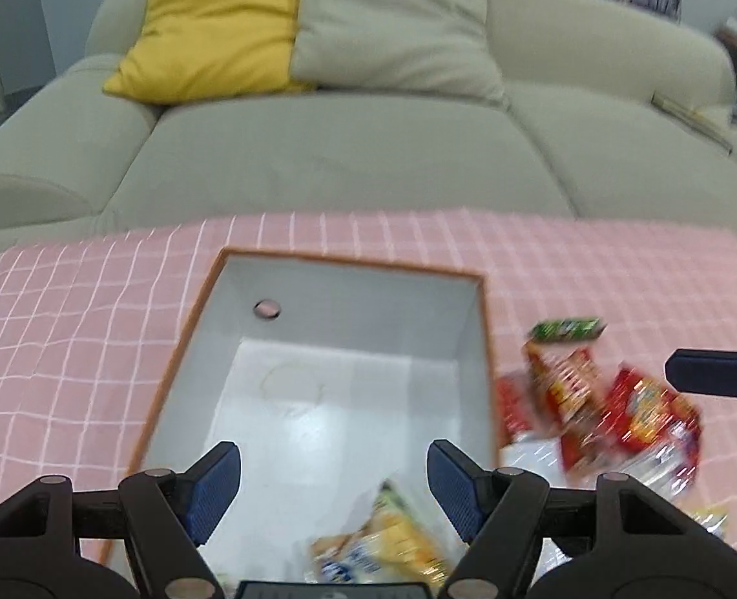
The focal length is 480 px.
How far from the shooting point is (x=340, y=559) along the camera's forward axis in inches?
10.57

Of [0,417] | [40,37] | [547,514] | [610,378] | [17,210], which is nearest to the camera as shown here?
[547,514]

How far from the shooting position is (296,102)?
0.818 m

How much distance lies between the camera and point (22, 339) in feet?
1.362

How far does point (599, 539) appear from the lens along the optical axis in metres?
0.066

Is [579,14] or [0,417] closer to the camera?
[0,417]

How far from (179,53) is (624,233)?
0.839 m

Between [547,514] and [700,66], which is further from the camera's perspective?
[700,66]

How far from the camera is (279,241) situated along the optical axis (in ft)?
1.814

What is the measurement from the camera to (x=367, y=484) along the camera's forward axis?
0.352m

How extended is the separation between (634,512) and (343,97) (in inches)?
34.23

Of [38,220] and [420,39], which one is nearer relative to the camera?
[38,220]

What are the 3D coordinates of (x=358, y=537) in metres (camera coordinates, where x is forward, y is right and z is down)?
(0.277, -0.005, 0.149)

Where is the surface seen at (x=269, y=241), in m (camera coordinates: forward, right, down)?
(0.552, -0.114, -0.069)

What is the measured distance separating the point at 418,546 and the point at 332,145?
60.1cm

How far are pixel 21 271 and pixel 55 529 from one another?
0.586 metres

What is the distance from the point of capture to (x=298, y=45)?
814mm

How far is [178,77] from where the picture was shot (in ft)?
2.608

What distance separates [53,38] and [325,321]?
138.7 centimetres

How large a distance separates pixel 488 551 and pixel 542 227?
61.5cm

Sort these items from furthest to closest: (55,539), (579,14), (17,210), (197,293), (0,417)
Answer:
(579,14) > (17,210) > (197,293) > (0,417) > (55,539)

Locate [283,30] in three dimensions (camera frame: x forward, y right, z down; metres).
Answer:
(0.830, -0.156, -0.532)

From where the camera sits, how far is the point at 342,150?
707 millimetres
